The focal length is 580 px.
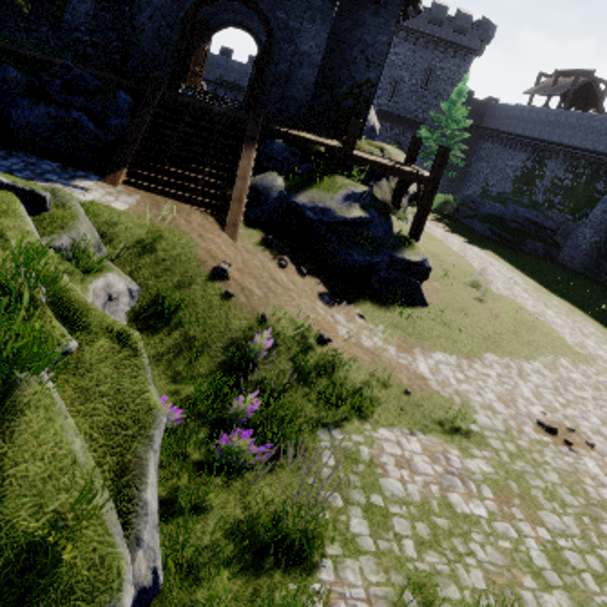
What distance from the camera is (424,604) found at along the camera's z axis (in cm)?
753

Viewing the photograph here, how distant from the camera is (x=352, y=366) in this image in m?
12.7

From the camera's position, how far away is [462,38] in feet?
169

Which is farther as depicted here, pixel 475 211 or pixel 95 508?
pixel 475 211

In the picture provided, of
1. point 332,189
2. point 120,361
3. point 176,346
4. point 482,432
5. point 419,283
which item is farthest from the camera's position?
point 419,283

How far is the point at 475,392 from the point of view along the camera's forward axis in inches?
543

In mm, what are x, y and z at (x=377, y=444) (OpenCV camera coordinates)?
(1259, 2310, 10339)

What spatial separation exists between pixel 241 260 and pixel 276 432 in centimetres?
473

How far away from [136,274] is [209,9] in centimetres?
2249

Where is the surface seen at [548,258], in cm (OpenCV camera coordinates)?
(1608, -321, 3819)

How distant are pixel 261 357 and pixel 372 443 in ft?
8.21

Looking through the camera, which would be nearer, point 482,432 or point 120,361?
point 120,361

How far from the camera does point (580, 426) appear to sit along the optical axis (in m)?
13.8

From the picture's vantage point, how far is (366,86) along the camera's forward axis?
22.1 m

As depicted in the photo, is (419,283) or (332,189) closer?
(332,189)

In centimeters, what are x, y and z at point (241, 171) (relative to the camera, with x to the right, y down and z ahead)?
(-164, -358, 1502)

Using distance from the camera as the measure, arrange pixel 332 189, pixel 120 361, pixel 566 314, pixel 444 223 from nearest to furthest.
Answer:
pixel 120 361, pixel 332 189, pixel 566 314, pixel 444 223

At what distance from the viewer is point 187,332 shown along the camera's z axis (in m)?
10.7

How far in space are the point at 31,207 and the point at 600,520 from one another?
10.9 m

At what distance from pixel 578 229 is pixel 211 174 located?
3017 centimetres

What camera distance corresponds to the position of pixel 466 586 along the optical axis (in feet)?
26.3

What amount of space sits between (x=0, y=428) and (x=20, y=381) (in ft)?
1.54

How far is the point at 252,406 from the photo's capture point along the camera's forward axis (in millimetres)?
9372
